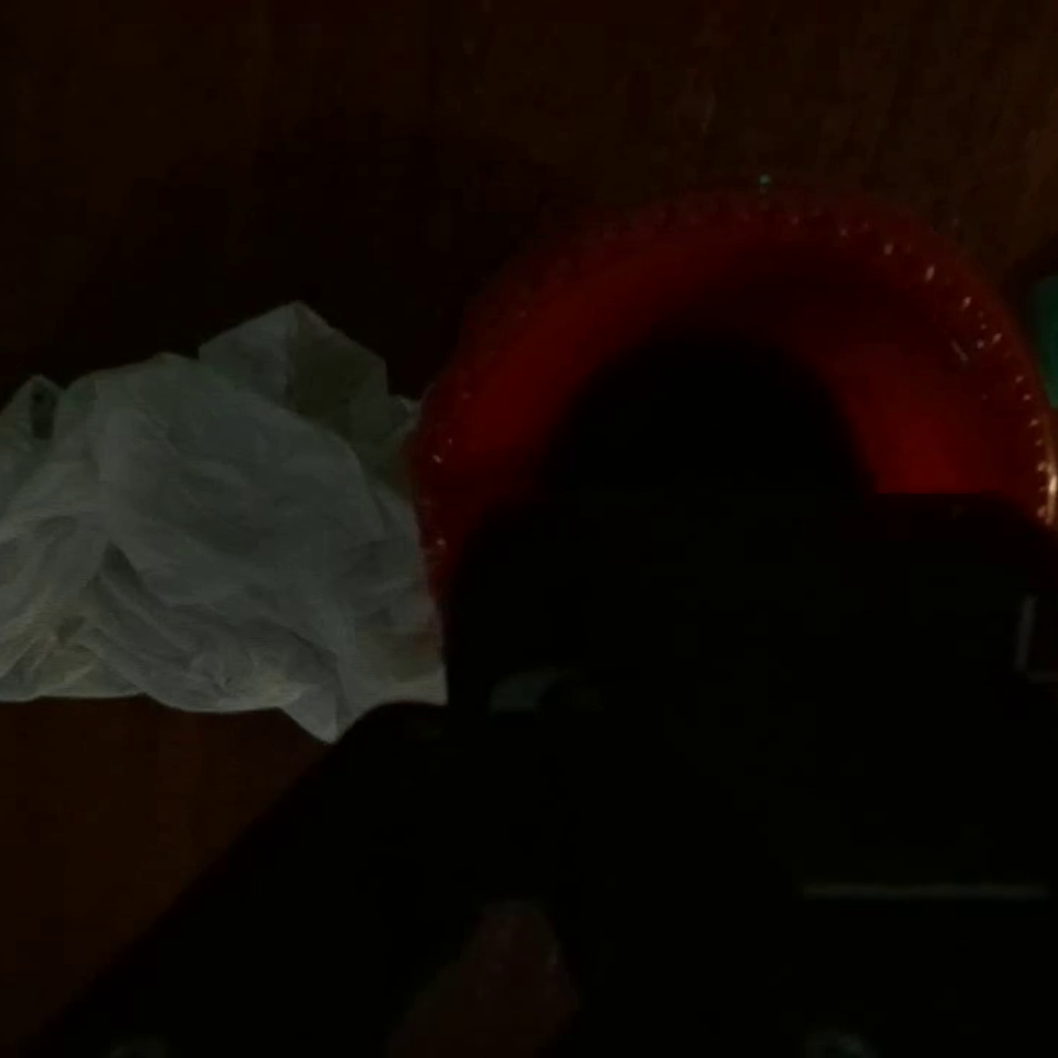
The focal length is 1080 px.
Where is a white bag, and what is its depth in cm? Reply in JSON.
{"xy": [181, 567], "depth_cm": 28.2}
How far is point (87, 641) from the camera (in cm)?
29.1
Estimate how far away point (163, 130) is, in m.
0.265
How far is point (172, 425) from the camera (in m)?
0.272
